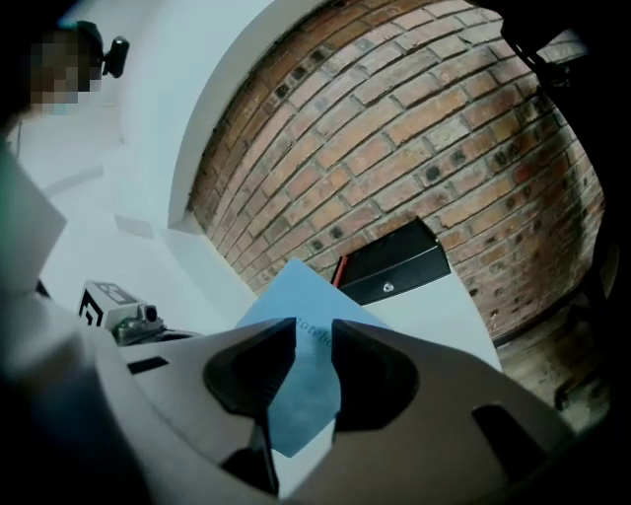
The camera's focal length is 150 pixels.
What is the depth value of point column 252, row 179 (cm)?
44.6 cm
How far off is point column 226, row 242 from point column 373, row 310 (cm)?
67.0 cm
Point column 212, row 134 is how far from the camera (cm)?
41.1 cm
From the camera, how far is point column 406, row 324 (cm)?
20.8 cm
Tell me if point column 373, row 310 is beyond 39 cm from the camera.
no
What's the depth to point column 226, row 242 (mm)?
649 mm
